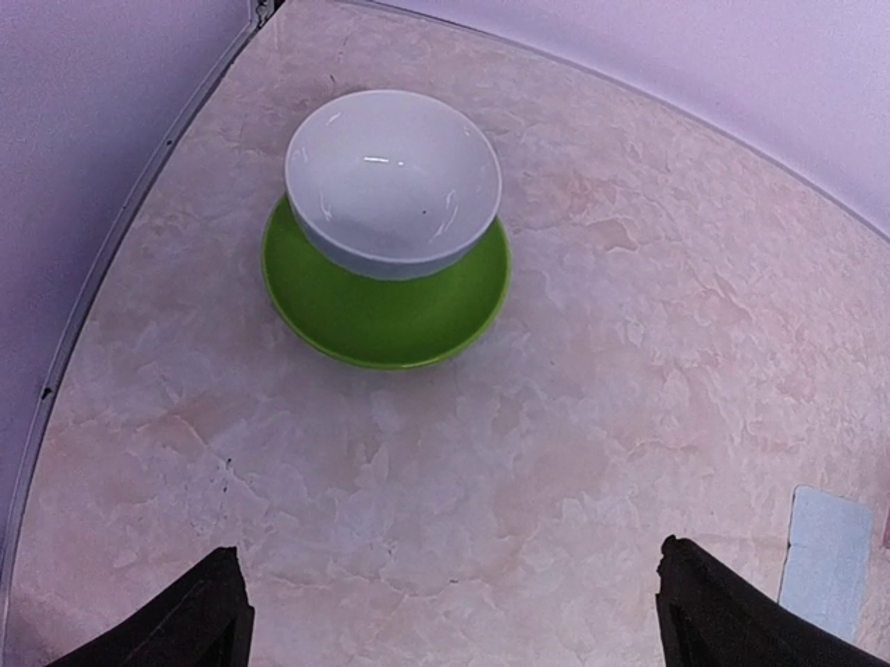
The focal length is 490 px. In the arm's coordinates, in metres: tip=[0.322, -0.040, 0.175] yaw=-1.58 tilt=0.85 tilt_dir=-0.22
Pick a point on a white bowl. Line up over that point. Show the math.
White bowl: pixel (394, 174)
Where the gripper would land: (380, 541)
Offset right in the image ≈ 0.000 m
Offset up in the image ≈ 0.211 m
Image right, in the arm's axes = (cos(yaw), sin(yaw)) = (cos(-1.58), sin(-1.58)) = (-0.009, -1.000)
Image up, in the arm's axes = (-sin(yaw), cos(yaw)) = (1.000, -0.009)
Move = offset right × image right + offset up × image up = 0.000 × (-0.009, -1.000) + 0.211 × (1.000, -0.009) = (0.211, -0.002) m
Goal = tip + move = (0.322, -0.040) + (0.211, -0.002) = (0.533, -0.042) m
Length of the move = √(0.211² + (-0.002)²) = 0.211 m
Lined up already (within 0.02 m)? 0.211 ≥ 0.02, so no
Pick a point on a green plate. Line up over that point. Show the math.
Green plate: pixel (369, 323)
Where the gripper would land: (380, 541)
Offset right in the image ≈ -0.009 m
Offset up in the image ≈ 0.123 m
Image right, in the arm's axes = (cos(yaw), sin(yaw)) = (cos(-1.58), sin(-1.58)) = (-0.009, -1.000)
Image up, in the arm's axes = (-sin(yaw), cos(yaw)) = (1.000, -0.009)
Move = offset right × image right + offset up × image up = -0.009 × (-0.009, -1.000) + 0.123 × (1.000, -0.009) = (0.123, 0.008) m
Goal = tip + move = (0.322, -0.040) + (0.123, 0.008) = (0.445, -0.032) m
Length of the move = √(0.123² + 0.008²) = 0.123 m
Lined up already (within 0.02 m)? 0.123 ≥ 0.02, so no
